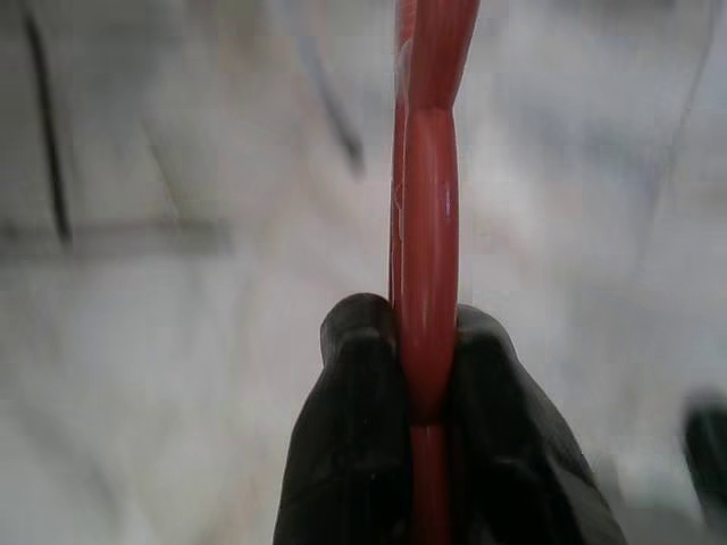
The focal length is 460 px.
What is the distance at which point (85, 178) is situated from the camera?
0.81 metres

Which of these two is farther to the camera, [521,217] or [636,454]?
[521,217]

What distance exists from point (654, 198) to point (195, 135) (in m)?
0.73

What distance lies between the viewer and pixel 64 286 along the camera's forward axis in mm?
792

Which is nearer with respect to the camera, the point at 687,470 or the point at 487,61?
the point at 687,470

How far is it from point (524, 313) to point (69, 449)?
75.1cm

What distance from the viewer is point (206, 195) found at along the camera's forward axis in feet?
2.55

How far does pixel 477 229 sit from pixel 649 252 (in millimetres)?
234

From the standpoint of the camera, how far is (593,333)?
0.62m

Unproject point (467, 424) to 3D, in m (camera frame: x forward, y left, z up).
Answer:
(0.062, -0.013, -0.020)

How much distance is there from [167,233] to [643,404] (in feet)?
2.48

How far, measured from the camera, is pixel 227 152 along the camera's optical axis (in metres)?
0.79

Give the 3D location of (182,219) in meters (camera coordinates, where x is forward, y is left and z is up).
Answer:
(0.777, 0.314, 0.090)

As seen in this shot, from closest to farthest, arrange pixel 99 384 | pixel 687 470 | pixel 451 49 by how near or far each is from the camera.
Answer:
pixel 451 49 < pixel 687 470 < pixel 99 384

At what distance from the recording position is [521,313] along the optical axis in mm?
644

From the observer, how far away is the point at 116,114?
826 millimetres

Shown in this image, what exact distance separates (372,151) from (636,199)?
0.39 metres

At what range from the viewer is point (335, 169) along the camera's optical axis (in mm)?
745

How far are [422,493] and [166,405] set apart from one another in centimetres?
75.9

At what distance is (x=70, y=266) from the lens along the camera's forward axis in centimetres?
79.5

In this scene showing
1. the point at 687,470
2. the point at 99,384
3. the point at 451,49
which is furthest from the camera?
the point at 99,384

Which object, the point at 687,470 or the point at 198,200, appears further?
the point at 198,200

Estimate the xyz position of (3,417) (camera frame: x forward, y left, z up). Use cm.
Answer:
(77.6, 61.4, -24.3)
